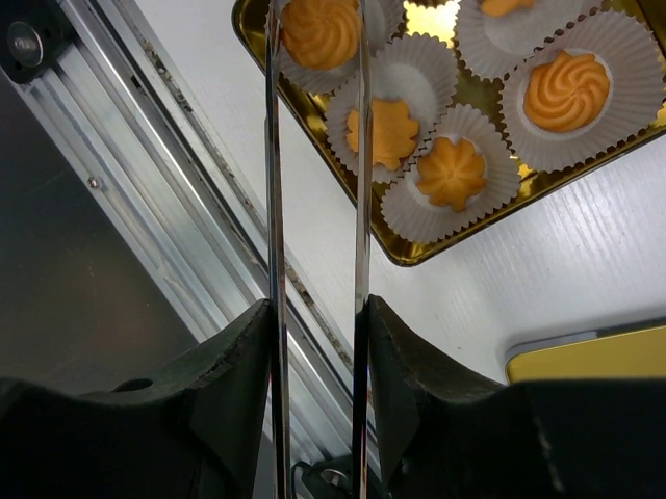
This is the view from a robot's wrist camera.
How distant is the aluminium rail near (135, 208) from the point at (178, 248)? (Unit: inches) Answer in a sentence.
The actual distance between the point at (178, 248) and the aluminium rail near (135, 208) is close to 2in.
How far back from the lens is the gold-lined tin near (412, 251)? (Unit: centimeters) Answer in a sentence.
In this image, the depth of the gold-lined tin near (412, 251) is roughly 25cm.
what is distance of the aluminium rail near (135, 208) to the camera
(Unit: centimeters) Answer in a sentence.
The aluminium rail near (135, 208) appears at a camera distance of 34cm.
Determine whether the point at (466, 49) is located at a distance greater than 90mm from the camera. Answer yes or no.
yes
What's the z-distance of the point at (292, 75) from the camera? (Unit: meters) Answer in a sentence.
From the lens, the point at (292, 75) is about 0.23m away.
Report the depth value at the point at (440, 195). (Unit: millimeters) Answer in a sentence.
From the viewpoint of this photo, the point at (440, 195) is 244mm away.
